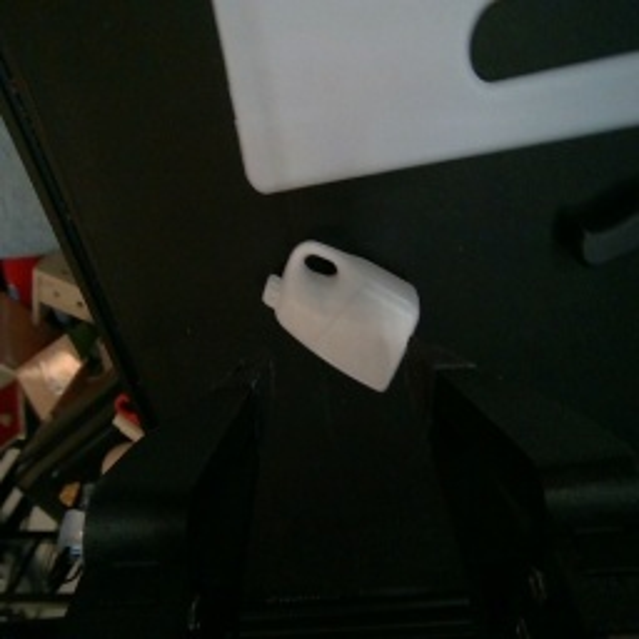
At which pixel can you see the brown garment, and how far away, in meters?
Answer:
Not in view
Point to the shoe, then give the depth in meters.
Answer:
Not in frame
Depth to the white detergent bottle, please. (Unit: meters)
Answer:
About 0.18 meters
